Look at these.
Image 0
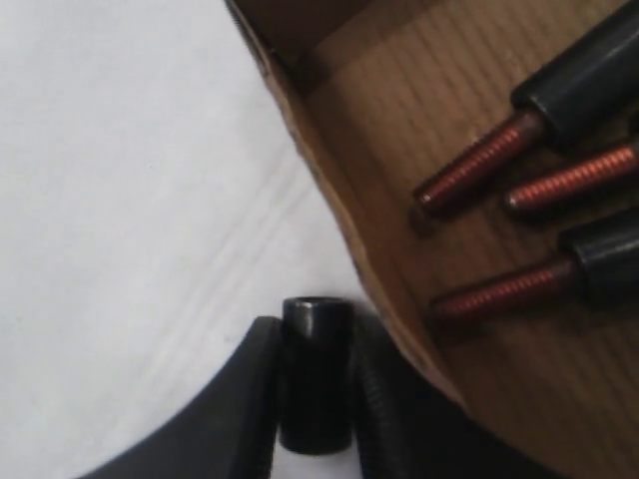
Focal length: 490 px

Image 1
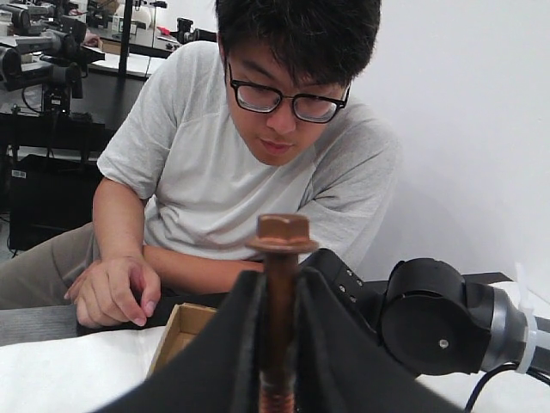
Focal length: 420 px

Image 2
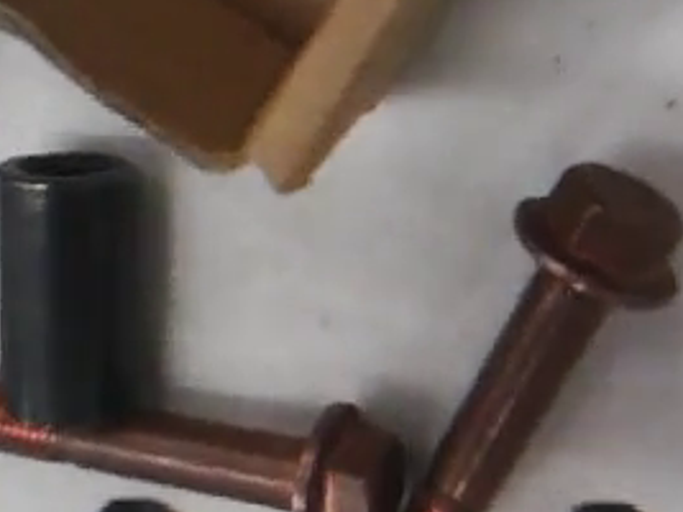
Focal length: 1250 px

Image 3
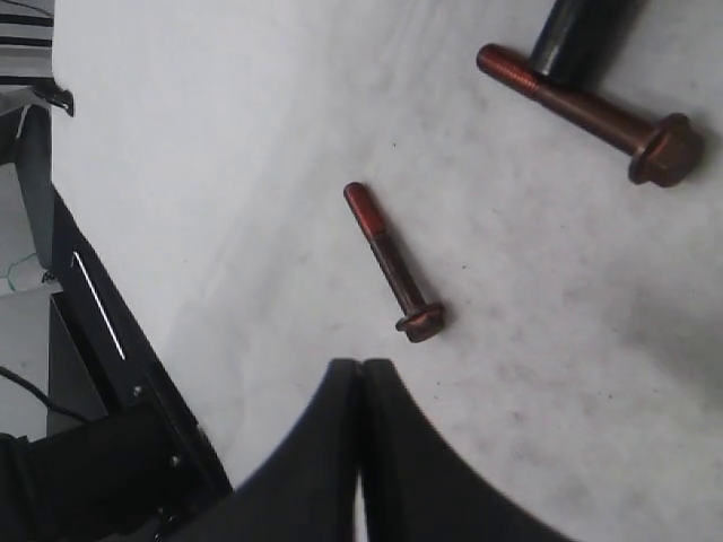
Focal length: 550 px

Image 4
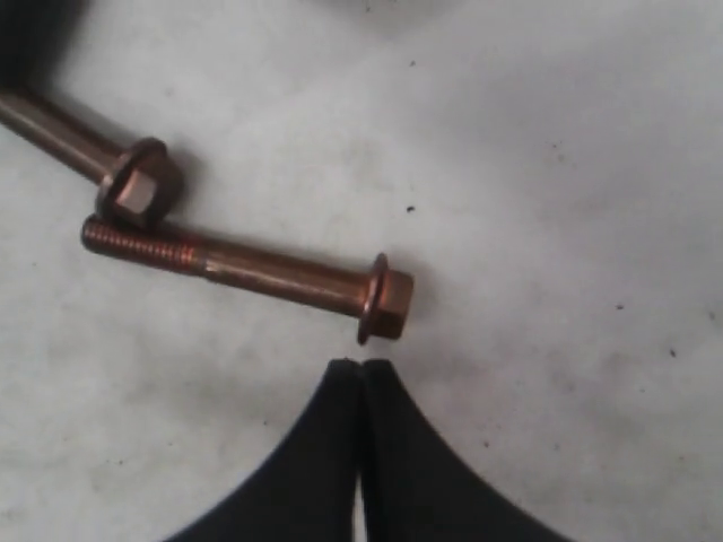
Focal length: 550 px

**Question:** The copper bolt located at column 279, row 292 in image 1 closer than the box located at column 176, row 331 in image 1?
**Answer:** Yes.

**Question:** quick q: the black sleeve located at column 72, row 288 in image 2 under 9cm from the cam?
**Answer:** No.

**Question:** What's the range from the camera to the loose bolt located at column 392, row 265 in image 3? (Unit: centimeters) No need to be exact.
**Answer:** Estimated at 23cm.

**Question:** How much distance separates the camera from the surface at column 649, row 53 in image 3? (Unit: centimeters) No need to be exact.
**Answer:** Estimated at 15cm.

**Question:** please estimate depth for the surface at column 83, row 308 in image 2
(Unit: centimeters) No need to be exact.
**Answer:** I'd estimate 16cm.

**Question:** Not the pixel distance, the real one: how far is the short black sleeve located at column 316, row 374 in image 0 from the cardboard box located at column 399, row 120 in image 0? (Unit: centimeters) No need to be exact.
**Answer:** 7cm or so.

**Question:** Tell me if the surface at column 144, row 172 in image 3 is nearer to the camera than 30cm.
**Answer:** No.

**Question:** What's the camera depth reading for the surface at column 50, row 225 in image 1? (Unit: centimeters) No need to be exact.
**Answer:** Close to 130cm.

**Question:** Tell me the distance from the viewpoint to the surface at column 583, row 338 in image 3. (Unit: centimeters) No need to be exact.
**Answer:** Estimated at 18cm.

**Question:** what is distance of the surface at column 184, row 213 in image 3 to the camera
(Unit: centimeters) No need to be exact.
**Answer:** About 38cm from the camera.

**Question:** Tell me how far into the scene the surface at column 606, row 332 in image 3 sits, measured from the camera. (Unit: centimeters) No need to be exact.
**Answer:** The depth is 17cm.

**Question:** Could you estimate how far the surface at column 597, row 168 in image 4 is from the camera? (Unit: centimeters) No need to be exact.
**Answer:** About 12cm from the camera.

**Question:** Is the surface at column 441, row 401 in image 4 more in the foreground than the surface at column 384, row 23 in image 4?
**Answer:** No.

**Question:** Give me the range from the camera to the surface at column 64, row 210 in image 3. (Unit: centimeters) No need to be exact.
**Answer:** The depth is 58cm.

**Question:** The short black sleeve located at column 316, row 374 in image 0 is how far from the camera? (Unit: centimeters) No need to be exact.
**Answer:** It's about 11cm away.

